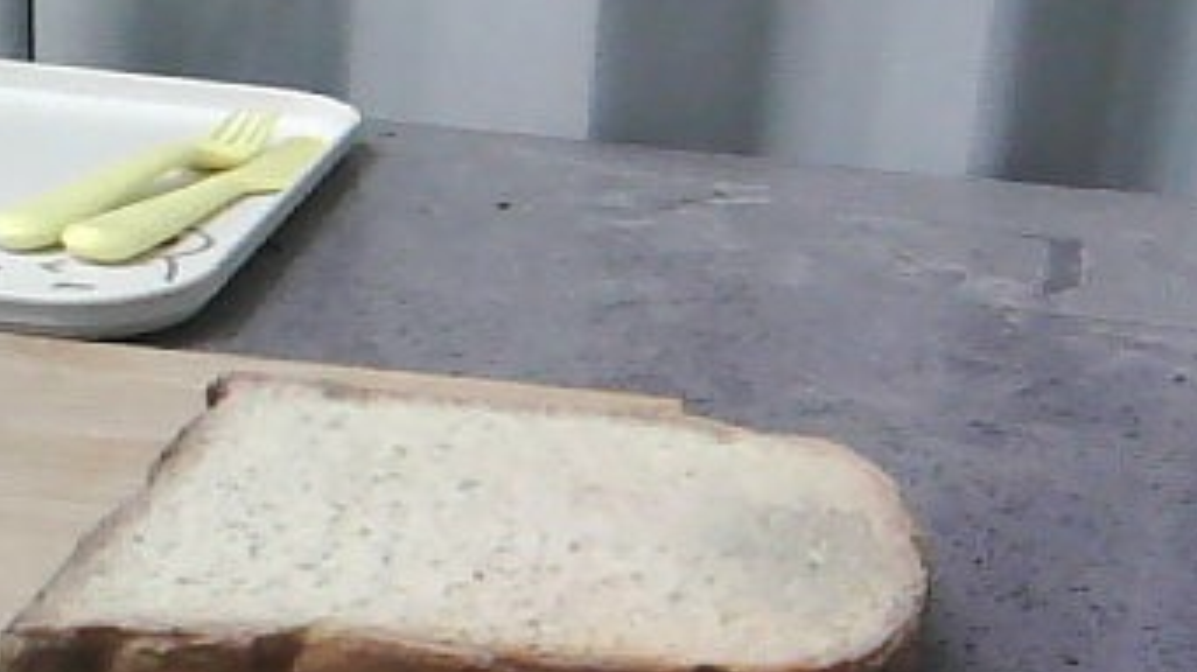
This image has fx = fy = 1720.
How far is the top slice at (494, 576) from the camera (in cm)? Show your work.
Real size ≈ 13.6 cm
Opposite edges: (75, 551), (920, 602)
Size in pixels = √((920 − 75)² + (602 − 551)²) = 847 px
Depth = focal length × real size / size in pixels = 1720 × 13.6 / 847 = 27.6 cm
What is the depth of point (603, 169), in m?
0.678
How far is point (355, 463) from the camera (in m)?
0.314
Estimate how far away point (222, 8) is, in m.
0.725
